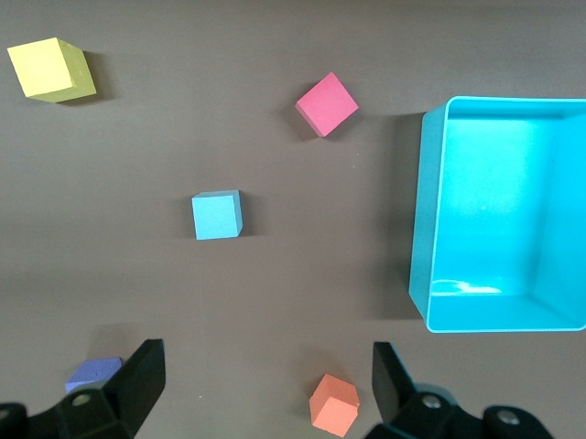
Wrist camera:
If someone looked at this image through the back of the sheet, on which side of the pink cube at column 328, row 104 would they see the blue block at column 101, row 369, left or right? Right.
If the photo were cut vertically halfway between the pink cube at column 328, row 104 and the blue block at column 101, row 369, would the pink cube at column 328, row 104 be on the left or right piece? Right.
